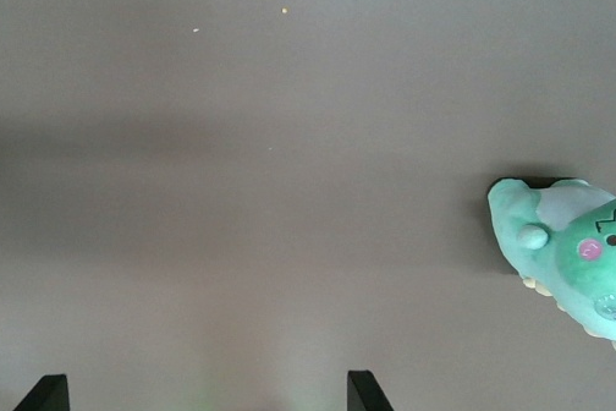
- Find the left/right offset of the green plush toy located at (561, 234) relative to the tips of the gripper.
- right: 29.5 centimetres
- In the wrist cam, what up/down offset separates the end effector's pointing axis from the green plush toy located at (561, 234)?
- up: 0.9 centimetres
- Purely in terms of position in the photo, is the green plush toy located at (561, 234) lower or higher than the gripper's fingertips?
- higher
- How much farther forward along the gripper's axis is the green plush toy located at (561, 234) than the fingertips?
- about 24.6 centimetres
